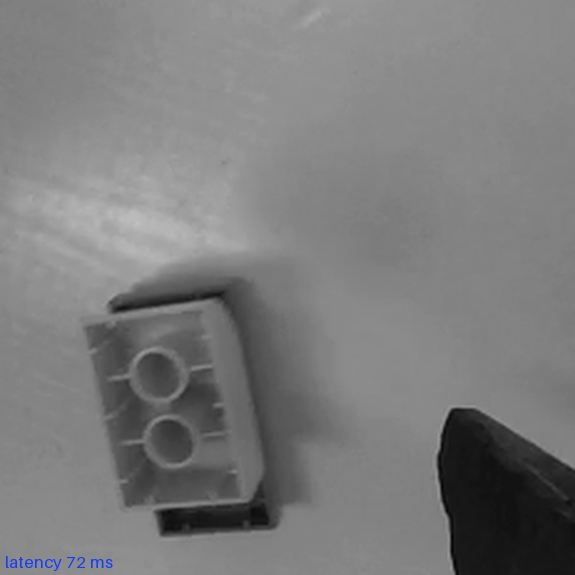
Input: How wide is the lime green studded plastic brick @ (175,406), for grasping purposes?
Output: approximately 0.036 m
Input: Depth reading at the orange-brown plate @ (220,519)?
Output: approximately 0.253 m
